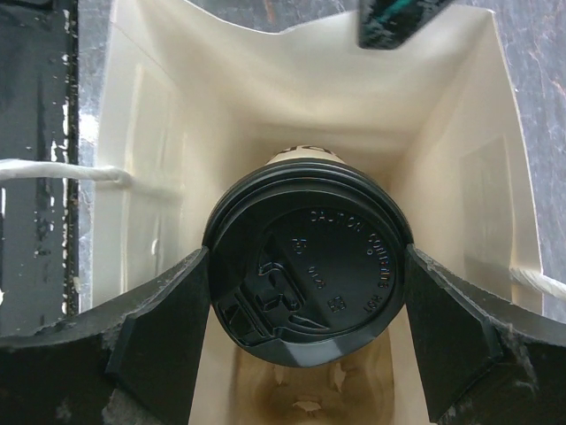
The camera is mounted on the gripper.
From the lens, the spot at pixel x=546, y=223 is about 55 centimetres away.
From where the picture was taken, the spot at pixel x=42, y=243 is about 30 centimetres away.
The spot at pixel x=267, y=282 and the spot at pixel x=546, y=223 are 58 centimetres apart.
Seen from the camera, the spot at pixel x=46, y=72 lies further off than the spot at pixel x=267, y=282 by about 16 centimetres.
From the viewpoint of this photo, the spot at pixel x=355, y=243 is 14 centimetres away.
